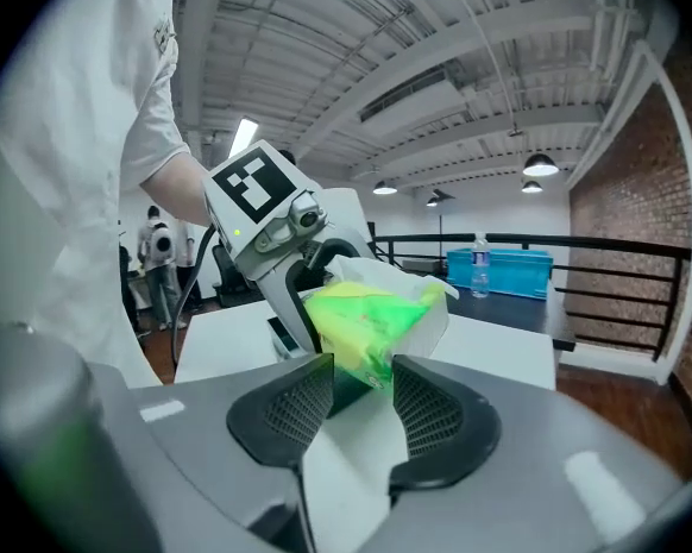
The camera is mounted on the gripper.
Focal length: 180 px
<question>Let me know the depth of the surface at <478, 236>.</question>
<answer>508 millimetres</answer>
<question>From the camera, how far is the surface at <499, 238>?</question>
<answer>1129 millimetres</answer>
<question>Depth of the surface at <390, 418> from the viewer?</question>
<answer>185 millimetres</answer>
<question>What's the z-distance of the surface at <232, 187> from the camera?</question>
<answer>121 millimetres</answer>
